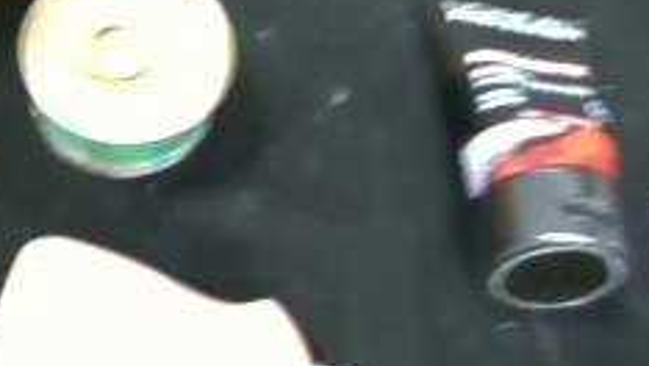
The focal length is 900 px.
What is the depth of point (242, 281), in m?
0.300
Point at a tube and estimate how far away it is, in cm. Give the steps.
Pixel: (536, 148)
Opposite edges: (458, 159), (605, 129)
Span in the image = sqrt((605 - 458)^2 + (159 - 129)^2) = 150 px
Physical span: about 4.9 cm
Distance from the camera = focal length * physical span / span in the image = 900 * 4.9 / 150 = 29.4 cm
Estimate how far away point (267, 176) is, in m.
0.315
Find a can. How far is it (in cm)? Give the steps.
Pixel: (123, 45)
Opposite edges: (20, 67), (234, 67)
Span in the image = 234 - 20 = 214 px
Physical span: about 6.6 cm
Distance from the camera = focal length * physical span / span in the image = 900 * 6.6 / 214 = 27.8 cm
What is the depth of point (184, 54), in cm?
28.7
